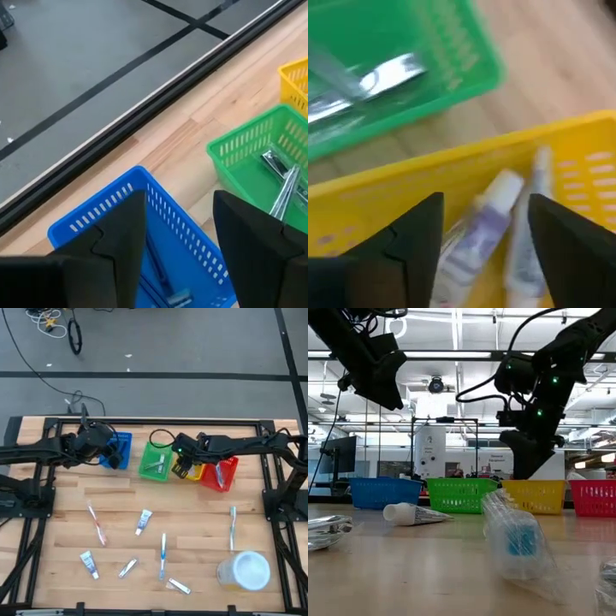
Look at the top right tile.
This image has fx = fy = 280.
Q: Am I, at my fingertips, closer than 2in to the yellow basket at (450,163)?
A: yes
